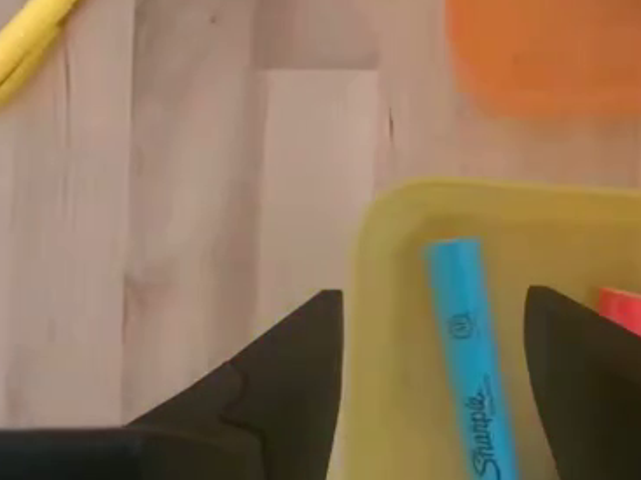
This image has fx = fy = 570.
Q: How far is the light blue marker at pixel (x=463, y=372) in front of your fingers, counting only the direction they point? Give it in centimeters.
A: 4.7 centimeters
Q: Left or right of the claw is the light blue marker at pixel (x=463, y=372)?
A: right
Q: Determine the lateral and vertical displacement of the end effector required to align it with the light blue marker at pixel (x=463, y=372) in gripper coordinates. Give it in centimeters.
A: right: 1.3 centimeters and down: 4.8 centimeters
